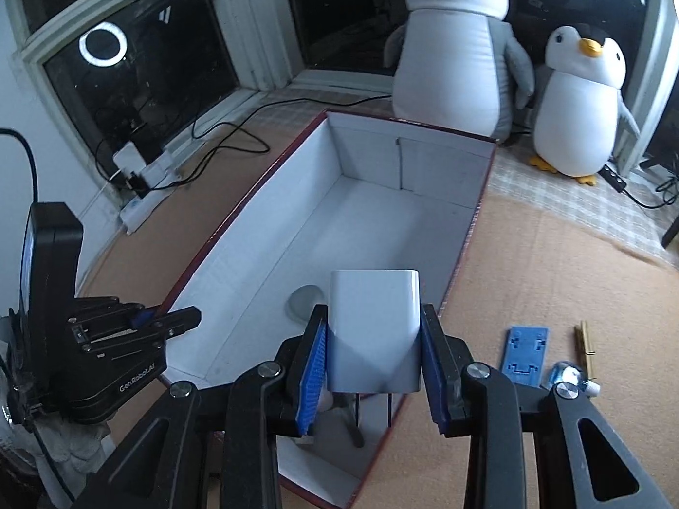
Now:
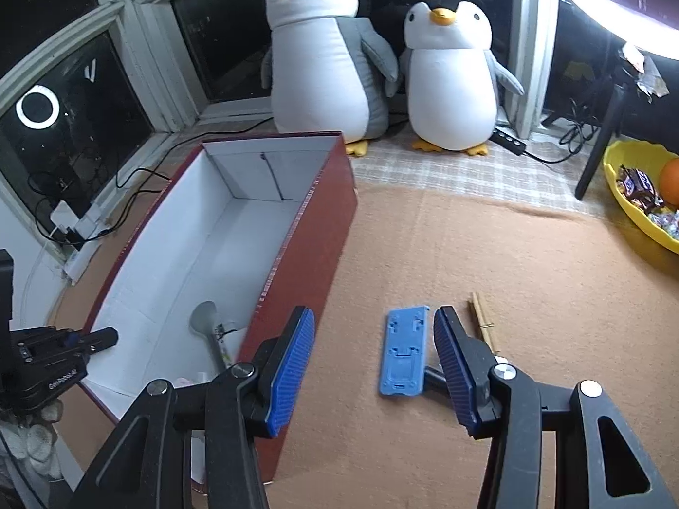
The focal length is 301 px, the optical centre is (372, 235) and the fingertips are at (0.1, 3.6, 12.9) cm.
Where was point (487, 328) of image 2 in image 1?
[589, 356]
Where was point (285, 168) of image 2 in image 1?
[417, 158]
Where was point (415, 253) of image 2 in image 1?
[534, 272]
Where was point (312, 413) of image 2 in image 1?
[423, 420]
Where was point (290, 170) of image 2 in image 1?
[422, 161]
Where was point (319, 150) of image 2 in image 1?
[467, 151]
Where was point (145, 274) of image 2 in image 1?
[243, 246]
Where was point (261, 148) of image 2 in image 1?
[397, 132]
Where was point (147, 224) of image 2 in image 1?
[257, 191]
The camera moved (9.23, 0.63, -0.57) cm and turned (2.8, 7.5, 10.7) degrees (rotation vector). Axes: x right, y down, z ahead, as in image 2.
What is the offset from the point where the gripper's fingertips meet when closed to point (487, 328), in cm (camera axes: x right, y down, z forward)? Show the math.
In image 1: (589, 356)
Lens distortion: too large to triangulate
Estimated depth ≈ 23.3 cm
Right of the camera ≈ 9.7 cm
Down from the camera ≈ 7.8 cm
Offset = (right, down, depth) − fingertips = (9.7, 7.8, 23.3) − (0.1, 3.6, 12.9) = (9.6, 4.2, 10.4) cm
Between the fingers? no
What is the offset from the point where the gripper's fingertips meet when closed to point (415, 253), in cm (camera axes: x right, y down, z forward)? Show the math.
In image 1: (534, 272)
Lens distortion: too large to triangulate
Estimated depth ≈ 30.2 cm
Right of the camera = (x − centre x) × depth ÷ focal length = (415 − 372) × 30.2 ÷ 301 = 4.3 cm
Down from the camera = (y − centre y) × depth ÷ focal length = (253 − 235) × 30.2 ÷ 301 = 1.8 cm
Offset = (right, down, depth) − fingertips = (4.3, 1.8, 30.2) − (0.1, 3.6, 12.9) = (4.2, -1.8, 17.3) cm
Between the fingers? no
